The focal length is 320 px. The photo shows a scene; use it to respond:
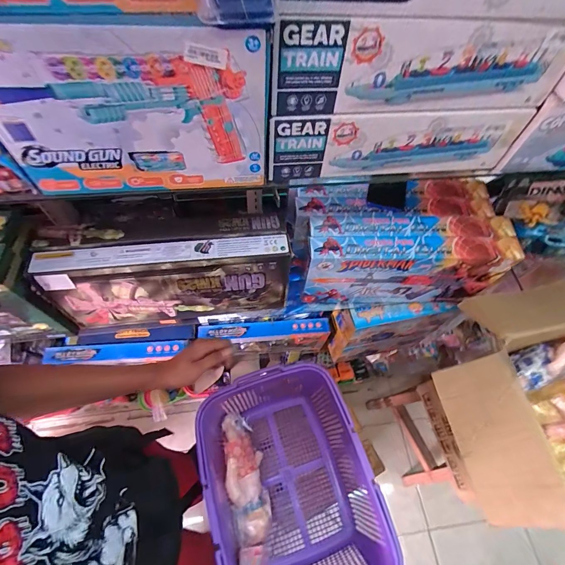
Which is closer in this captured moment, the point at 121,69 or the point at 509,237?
the point at 121,69

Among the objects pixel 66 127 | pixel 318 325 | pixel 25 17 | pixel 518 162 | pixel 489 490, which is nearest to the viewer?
pixel 25 17

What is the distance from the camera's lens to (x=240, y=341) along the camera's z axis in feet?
2.873

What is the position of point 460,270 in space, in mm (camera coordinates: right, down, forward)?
(354, -24, 644)

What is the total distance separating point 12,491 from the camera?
0.266m

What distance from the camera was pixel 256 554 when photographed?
2.076 ft

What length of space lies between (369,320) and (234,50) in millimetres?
623

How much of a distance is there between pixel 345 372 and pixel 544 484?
87.5cm

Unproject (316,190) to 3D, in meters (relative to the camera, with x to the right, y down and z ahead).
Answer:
(0.070, -0.187, 0.659)

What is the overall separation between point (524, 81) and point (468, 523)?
1508 mm

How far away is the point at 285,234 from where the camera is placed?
0.593m

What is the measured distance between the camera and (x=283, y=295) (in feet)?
2.219

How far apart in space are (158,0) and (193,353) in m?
0.474

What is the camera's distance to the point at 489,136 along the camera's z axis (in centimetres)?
37.3

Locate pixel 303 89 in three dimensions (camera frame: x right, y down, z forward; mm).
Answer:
(20, -180, 301)

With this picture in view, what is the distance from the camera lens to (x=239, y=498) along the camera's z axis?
646mm

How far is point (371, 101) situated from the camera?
31.8cm

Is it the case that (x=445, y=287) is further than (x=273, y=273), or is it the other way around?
(x=445, y=287)

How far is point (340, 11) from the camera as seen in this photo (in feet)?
0.833

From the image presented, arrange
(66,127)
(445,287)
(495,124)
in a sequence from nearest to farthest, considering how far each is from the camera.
(66,127) < (495,124) < (445,287)

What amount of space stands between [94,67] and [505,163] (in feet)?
1.490

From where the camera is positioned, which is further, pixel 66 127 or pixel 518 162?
pixel 518 162

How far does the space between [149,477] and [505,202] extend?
84.2cm
